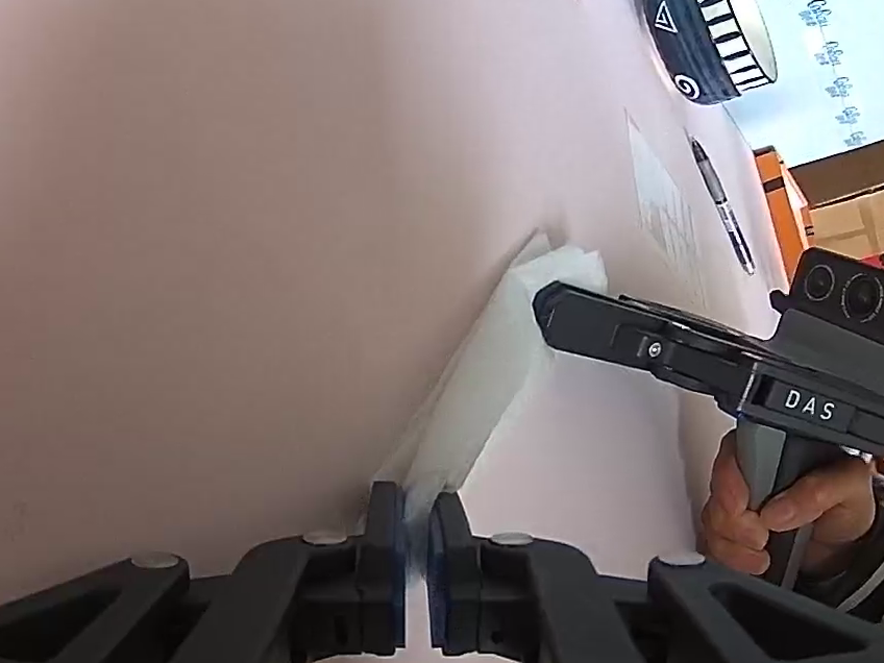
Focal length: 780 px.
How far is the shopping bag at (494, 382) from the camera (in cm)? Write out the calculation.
True span ≈ 2.3 cm
Edge pixels: (453, 354), (519, 399)
Span in the image = √((519 - 453)² + (399 - 354)²) = 80 px
Distance = focal length · true span / span in the image = 780 · 2.3 / 80 = 22.4 cm
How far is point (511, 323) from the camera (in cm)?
23.5
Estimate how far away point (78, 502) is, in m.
0.11
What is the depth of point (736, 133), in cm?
83.5
